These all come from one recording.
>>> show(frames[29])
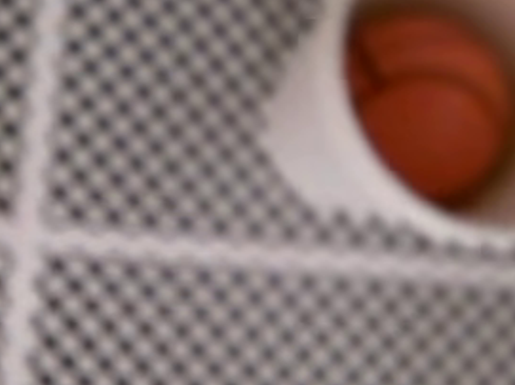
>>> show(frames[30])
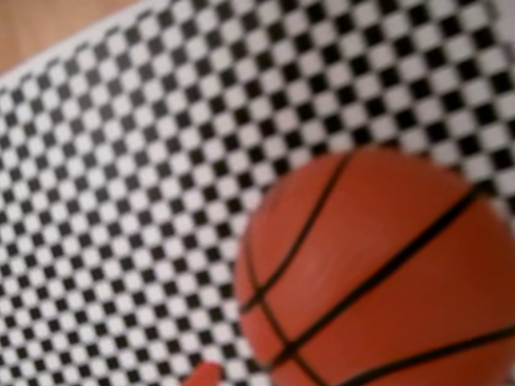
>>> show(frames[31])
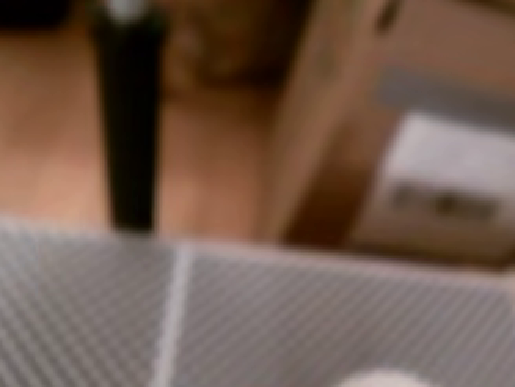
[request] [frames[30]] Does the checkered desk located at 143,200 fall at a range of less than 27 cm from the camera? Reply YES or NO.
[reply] YES
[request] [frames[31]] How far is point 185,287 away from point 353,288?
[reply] 12.7 cm
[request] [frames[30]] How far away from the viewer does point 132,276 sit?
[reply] 13.4 cm
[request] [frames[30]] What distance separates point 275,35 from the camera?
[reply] 11.4 cm
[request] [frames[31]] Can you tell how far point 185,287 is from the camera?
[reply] 40.3 cm
